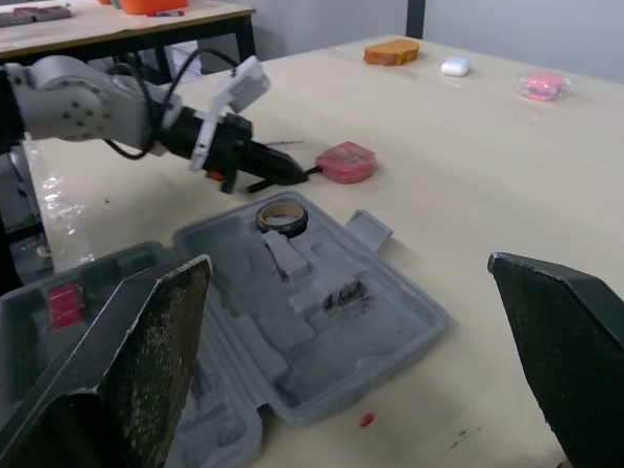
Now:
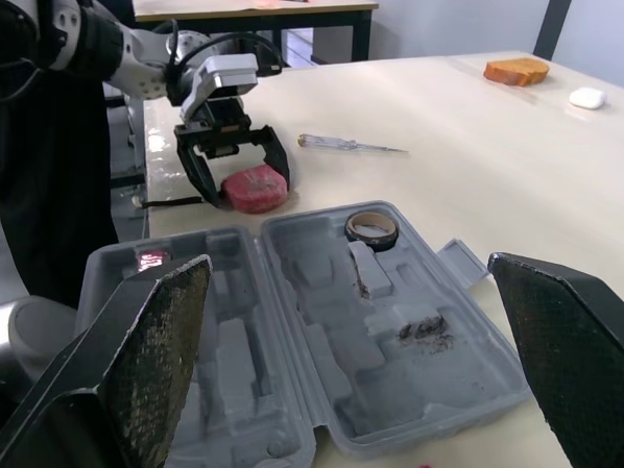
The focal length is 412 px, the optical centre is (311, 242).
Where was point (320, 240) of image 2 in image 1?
[235, 238]
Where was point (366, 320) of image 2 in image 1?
[291, 301]
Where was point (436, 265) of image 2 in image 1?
[346, 237]
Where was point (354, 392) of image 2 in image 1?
[290, 367]
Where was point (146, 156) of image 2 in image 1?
[38, 197]
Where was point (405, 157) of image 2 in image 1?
[303, 147]
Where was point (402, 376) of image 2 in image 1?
[332, 342]
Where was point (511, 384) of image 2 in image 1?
[428, 322]
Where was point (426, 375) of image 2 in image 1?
[354, 336]
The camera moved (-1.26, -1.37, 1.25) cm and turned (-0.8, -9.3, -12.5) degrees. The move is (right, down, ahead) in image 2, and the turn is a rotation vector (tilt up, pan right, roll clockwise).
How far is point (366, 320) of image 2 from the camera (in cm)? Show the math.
Match in image 1: (291, 301)
Lens distortion: small
With the camera's turn undone = (291, 301) rotated by (0.8, 9.3, 12.5) degrees = (346, 297)
Parallax in y = 297 - 320 = -23 px
Pixels from centre = 297 - 242 = 55 px
Depth = (focal length * move down - pixels from centre * move ahead) / parallax = (412 * (-1.37) - 55 * 1.25) / (-23) = (-564.44 - 68.75) / (-23) = -633.19 / (-23) = 27.5 cm
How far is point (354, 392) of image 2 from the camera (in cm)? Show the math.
Match in image 1: (290, 367)
Lens distortion: small
With the camera's turn undone = (290, 367) rotated by (0.8, 9.3, 12.5) degrees = (331, 361)
Parallax in y = 361 - 392 = -31 px
Pixels from centre = 361 - 242 = 119 px
Depth = (focal length * move down - pixels from centre * move ahead) / parallax = (412 * (-1.37) - 119 * 1.25) / (-31) = (-564.44 - 148.75) / (-31) = -713.19 / (-31) = 23.0 cm
